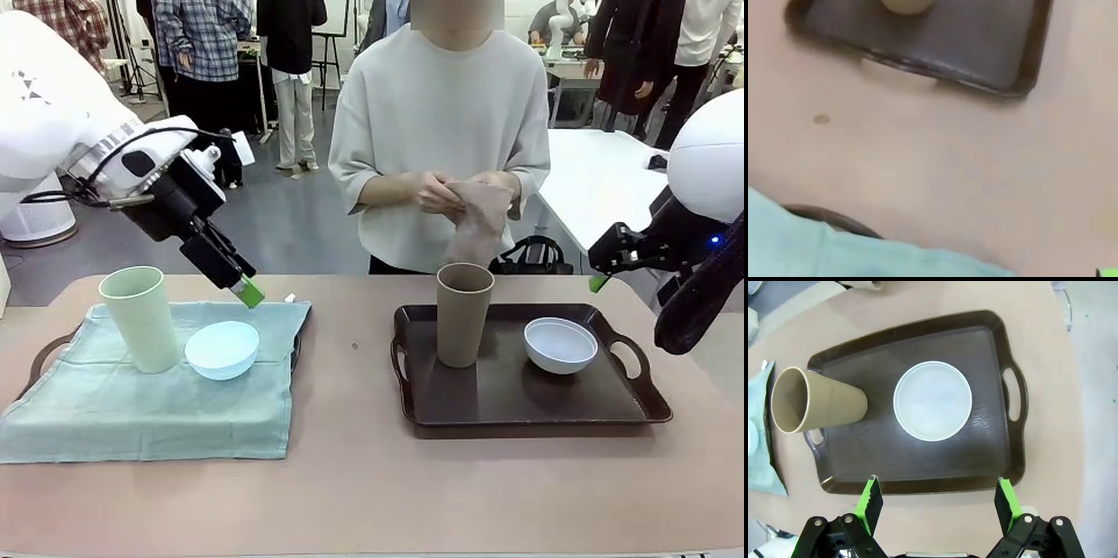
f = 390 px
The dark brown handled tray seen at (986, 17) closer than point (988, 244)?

no

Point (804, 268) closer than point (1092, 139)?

yes

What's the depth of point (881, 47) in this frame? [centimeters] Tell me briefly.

Around 42.4 centimeters.

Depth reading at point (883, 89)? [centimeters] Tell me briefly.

Looks like 41.7 centimeters.

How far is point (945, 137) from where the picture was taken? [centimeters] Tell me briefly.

40.7 centimeters from the camera.

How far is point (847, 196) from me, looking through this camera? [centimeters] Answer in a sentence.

The camera is 37.7 centimeters from point (847, 196).

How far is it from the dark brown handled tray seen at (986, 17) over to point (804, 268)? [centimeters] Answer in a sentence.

That's roughly 34.6 centimeters.

